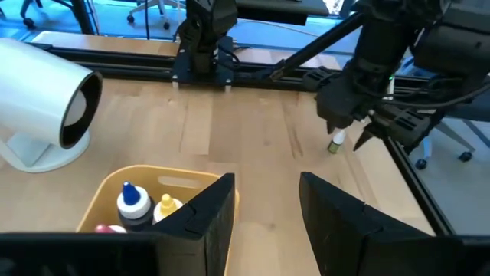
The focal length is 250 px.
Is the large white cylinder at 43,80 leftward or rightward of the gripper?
Left, I think.
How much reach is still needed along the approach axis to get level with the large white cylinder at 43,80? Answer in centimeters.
17.7 cm ahead.
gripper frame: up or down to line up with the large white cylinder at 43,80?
The gripper should go up.
